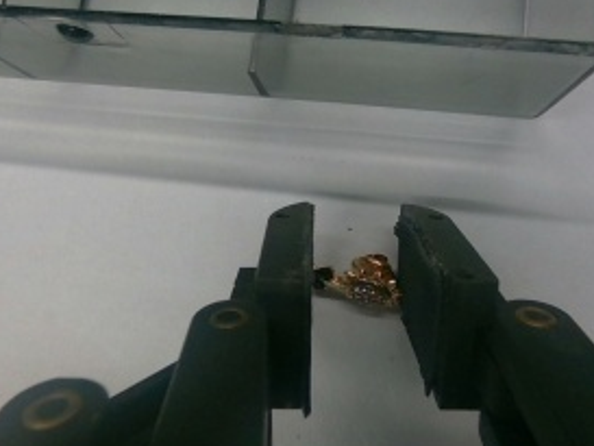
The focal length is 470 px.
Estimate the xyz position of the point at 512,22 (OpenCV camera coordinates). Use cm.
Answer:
(5.3, -5.0, 11.4)

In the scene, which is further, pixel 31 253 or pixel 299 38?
pixel 31 253

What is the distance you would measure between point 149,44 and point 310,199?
0.051 meters

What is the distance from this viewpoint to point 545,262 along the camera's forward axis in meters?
0.108

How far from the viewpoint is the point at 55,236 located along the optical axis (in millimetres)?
126

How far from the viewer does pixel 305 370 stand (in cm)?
7.6

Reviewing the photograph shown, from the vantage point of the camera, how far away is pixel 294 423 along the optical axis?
0.366 ft

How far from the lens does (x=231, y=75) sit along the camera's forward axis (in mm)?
102

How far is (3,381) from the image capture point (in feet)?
0.405

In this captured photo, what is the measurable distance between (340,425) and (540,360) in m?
0.061

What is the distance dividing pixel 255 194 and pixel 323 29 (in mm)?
53

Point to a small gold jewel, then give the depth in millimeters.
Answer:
[364, 281], 103 millimeters

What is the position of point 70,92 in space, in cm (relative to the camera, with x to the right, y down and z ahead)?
(-6.2, -3.6, 13.1)

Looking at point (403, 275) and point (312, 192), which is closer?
point (403, 275)

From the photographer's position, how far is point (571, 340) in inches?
2.49

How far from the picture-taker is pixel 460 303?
71 mm

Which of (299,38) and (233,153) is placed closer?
(299,38)

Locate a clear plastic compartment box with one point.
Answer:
(399, 64)

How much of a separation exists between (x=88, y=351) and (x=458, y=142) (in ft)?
0.348
